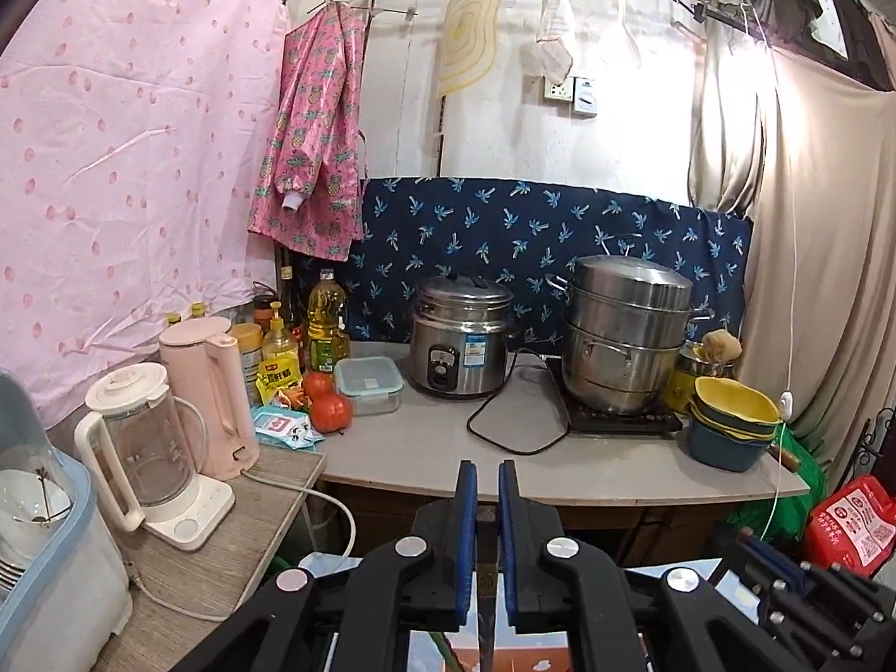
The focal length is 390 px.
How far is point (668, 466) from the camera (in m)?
0.742
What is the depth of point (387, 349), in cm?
116.1
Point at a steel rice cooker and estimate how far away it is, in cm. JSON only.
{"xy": [461, 344], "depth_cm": 85.7}
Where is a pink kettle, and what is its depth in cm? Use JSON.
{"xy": [205, 396], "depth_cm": 46.5}
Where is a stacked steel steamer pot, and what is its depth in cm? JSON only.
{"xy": [629, 332], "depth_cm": 74.6}
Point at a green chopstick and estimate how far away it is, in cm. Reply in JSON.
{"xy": [452, 667], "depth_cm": 25.5}
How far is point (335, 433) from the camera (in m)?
0.743
